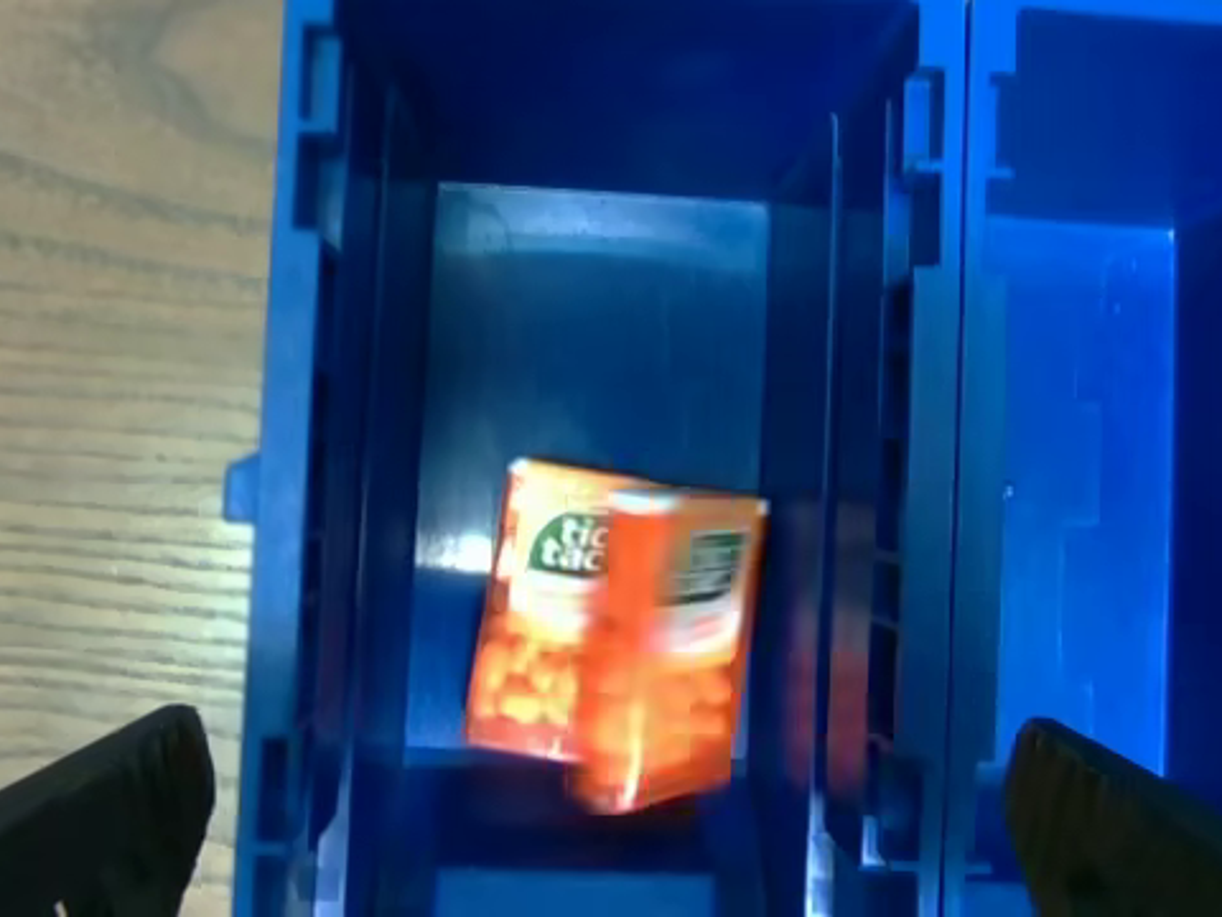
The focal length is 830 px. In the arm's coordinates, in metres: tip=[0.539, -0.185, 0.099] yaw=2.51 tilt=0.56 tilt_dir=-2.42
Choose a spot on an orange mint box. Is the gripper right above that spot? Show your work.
Orange mint box: at (614, 635)
Where the gripper would land: (566, 664)
Gap right in the image: about 0.009 m
Gap up in the image: about 0.006 m
Image right, in the arm's axes = (cos(yaw), sin(yaw)) = (cos(2.51), sin(2.51)) = (-0.807, 0.590)
Image up, in the arm's axes = (-sin(yaw), cos(yaw)) = (-0.590, -0.807)
Move = gap right * image right + gap up * image up = 0.009 * (-0.807, 0.590) + 0.006 * (-0.590, -0.807) = (-0.011, 0.000) m
Target = tip + move = (0.539, -0.185) + (-0.011, 0.000) = (0.528, -0.185) m
Length of the move = sqrt((-0.011)^2 + 0.000^2) = 0.011 m
Lined up (within 0.02 m)? 0.011 < 0.02, so yes
